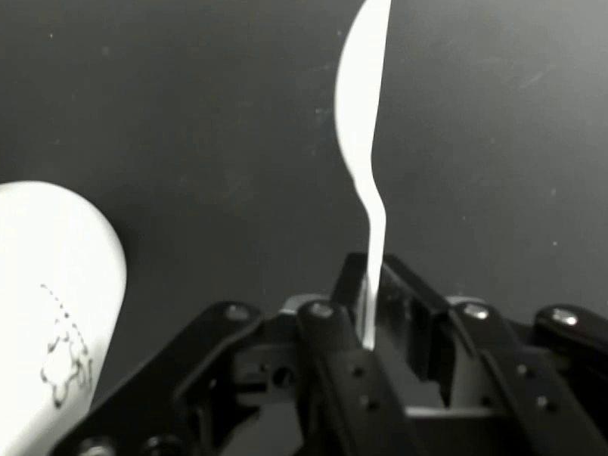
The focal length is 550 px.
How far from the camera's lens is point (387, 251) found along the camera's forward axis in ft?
0.728

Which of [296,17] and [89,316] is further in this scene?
[296,17]

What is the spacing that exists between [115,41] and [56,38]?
0.020 metres

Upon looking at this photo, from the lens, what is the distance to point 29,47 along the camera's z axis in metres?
0.185

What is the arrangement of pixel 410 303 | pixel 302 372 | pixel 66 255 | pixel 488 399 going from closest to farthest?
pixel 488 399 → pixel 302 372 → pixel 410 303 → pixel 66 255

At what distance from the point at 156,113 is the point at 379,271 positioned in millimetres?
97

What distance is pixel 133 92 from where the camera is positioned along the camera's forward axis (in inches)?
7.59

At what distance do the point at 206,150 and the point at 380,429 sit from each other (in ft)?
0.461

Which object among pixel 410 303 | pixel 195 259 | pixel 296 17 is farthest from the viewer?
pixel 195 259

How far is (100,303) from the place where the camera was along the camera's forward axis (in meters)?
0.168

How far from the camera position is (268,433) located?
12.0 cm

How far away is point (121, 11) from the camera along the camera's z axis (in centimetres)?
18.4

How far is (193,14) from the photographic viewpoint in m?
0.187

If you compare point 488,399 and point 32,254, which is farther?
point 32,254

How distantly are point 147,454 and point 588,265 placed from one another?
0.670 ft

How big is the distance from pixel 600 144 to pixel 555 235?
38mm

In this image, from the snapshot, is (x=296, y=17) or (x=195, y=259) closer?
(x=296, y=17)

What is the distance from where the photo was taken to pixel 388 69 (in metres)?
0.200

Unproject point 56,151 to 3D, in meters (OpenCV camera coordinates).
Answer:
(-0.090, -0.028, 0.197)

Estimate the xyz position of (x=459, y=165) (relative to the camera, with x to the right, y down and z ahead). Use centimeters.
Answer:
(5.9, -2.4, 21.4)

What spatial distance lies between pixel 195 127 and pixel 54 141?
0.051 m

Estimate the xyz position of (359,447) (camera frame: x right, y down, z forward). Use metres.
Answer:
(0.008, 0.031, 0.079)

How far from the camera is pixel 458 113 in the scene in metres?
0.207
